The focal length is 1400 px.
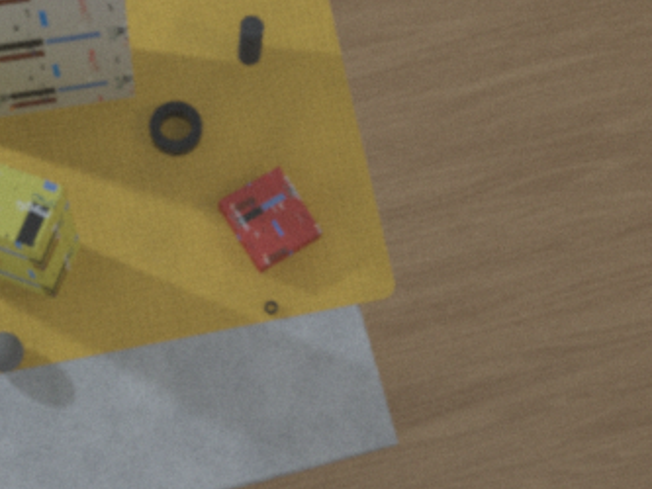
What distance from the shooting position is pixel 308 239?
4.653 ft

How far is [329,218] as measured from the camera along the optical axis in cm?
145.5

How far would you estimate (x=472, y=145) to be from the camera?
2.484 metres

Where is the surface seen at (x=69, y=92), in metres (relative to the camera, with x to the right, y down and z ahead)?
(-0.260, -0.154, 1.423)

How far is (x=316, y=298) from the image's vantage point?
1.431 metres

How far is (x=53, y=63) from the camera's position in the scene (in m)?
1.344

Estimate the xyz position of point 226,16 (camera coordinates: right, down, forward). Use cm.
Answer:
(-10.7, -24.5, 150.2)

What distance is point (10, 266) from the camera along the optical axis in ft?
4.356

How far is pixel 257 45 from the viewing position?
4.735 feet

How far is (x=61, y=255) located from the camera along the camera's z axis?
1342 millimetres

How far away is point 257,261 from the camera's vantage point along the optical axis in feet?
4.616
